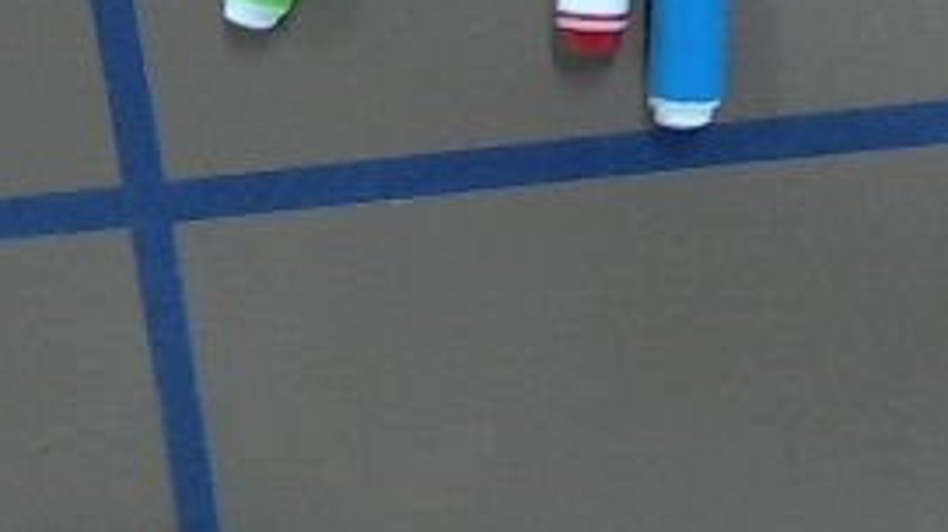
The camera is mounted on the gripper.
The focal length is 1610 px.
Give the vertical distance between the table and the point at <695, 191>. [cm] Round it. About 0 centimetres.
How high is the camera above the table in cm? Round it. About 36 centimetres.
